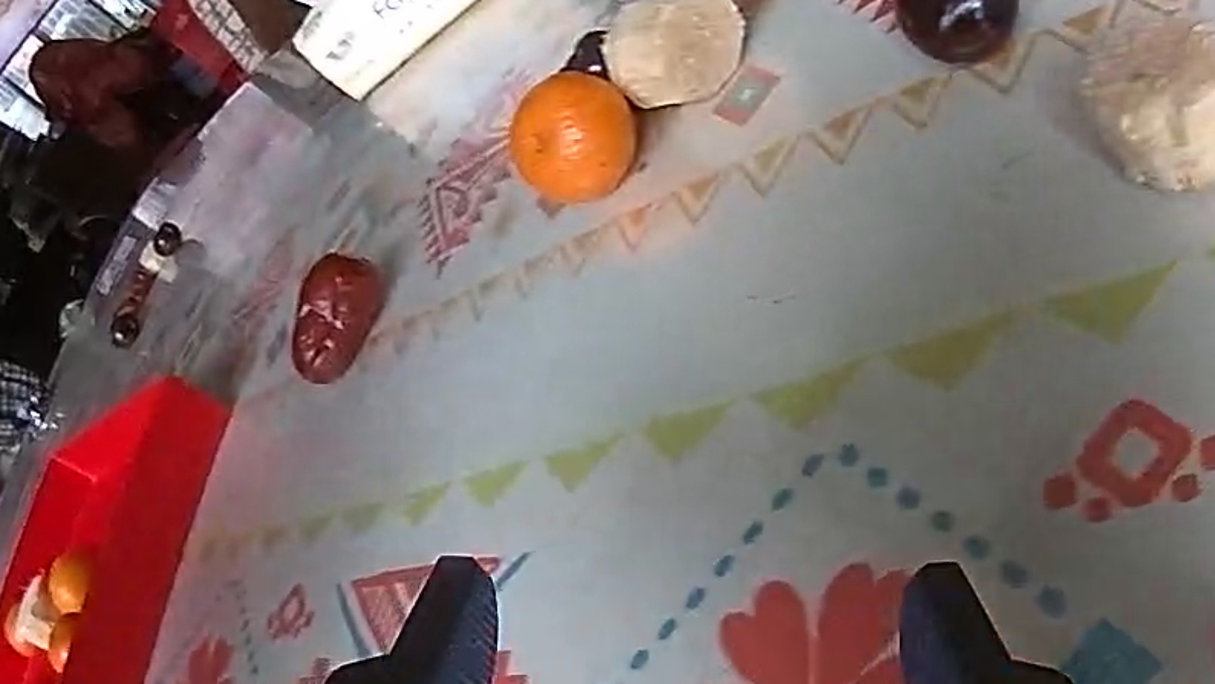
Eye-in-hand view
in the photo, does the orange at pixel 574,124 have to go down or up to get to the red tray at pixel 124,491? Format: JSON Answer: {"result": "down"}
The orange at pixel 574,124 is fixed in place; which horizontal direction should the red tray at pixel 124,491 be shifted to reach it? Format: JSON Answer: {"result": "right"}
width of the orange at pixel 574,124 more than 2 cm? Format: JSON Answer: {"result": true}
